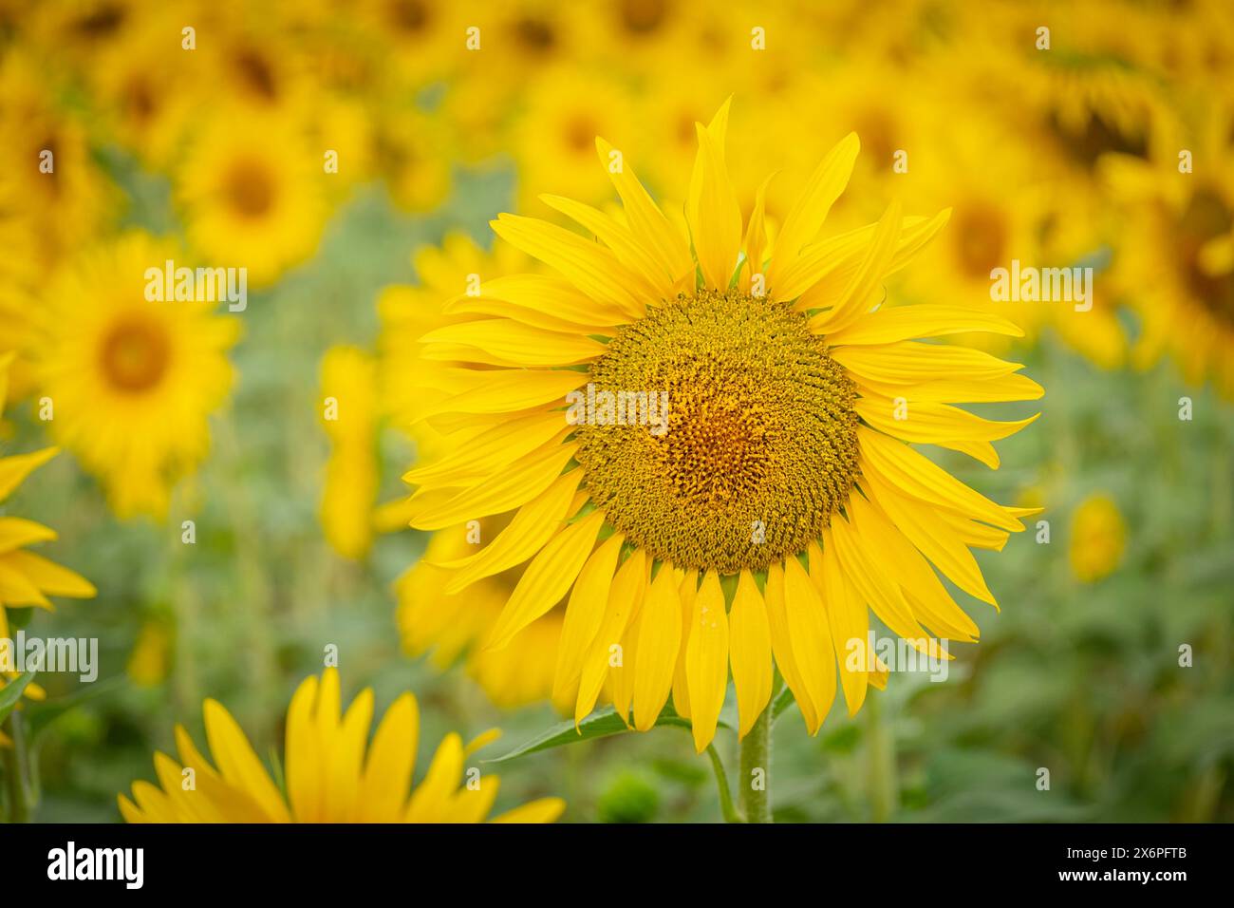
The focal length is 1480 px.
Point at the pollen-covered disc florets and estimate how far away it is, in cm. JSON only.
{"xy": [722, 434], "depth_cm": 50.2}
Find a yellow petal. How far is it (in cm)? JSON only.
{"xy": [921, 325], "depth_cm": 47.8}
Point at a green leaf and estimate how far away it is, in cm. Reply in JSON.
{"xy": [590, 730], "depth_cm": 48.6}
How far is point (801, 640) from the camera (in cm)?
49.3
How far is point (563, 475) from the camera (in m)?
0.517
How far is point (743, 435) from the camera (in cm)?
50.2
